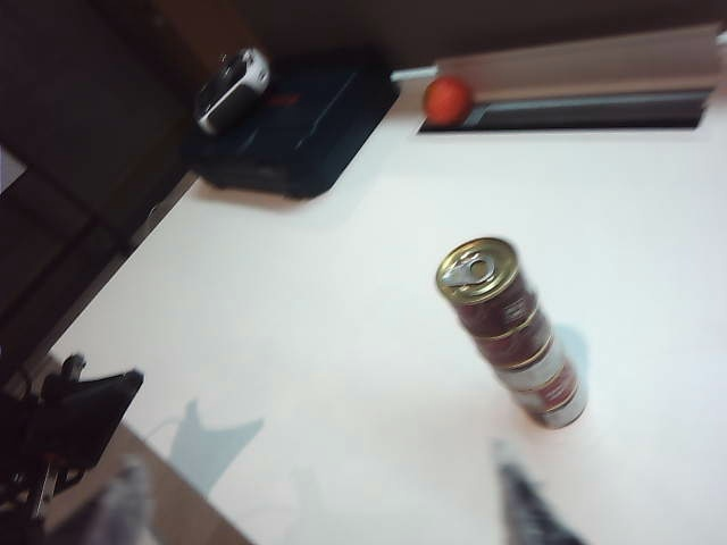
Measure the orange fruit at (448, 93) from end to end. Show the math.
Physical span ≈ 6.5 cm
Edges: (448, 76), (448, 124)
Apparent span = 124 - 76 = 48 px
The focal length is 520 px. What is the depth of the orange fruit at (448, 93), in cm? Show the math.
Distance = focal length * physical span / apparent span = 520 * 6.5 / 48 = 70.4 cm
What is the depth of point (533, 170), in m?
0.607
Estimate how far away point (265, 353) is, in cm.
64.3
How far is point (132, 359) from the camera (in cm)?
78.6
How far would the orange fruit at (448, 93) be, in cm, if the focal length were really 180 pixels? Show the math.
Distance = focal length * physical span / apparent span = 180 * 6.5 / 48 = 24.4 cm
